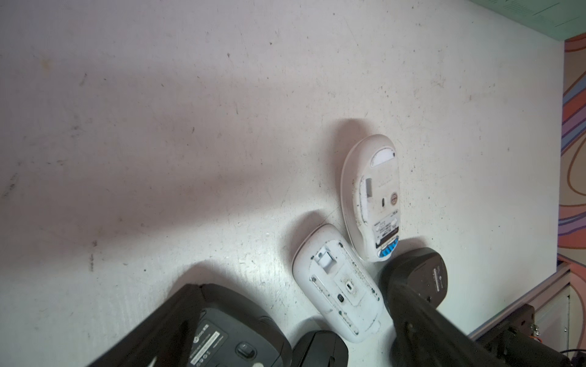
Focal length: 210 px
the black mouse located at column 228, row 339 left or right of hand: left
the black mouse located at column 228, row 339 forward separation from the gripper tips along the tool axis: 1.4 centimeters
wrist cam up-down from the tool axis to the black mouse located at column 228, row 339: down by 6.0 centimeters
